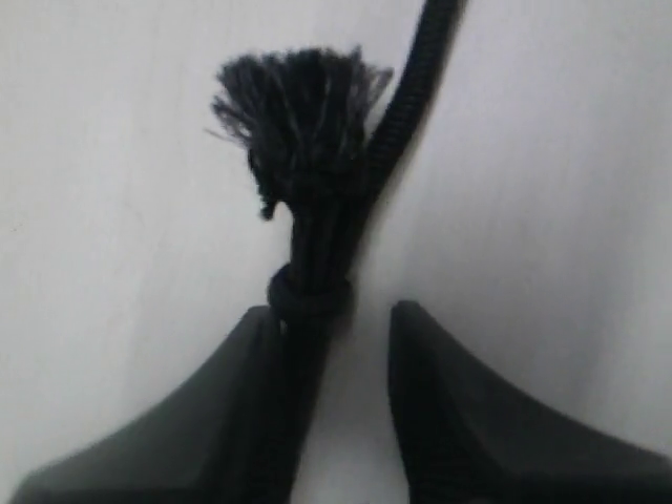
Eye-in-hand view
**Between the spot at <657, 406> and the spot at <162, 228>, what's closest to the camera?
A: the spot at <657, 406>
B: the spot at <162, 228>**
A

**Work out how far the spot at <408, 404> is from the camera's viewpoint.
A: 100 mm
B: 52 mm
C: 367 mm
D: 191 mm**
A

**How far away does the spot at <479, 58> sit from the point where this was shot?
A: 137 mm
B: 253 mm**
A

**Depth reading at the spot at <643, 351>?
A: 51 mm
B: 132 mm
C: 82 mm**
B

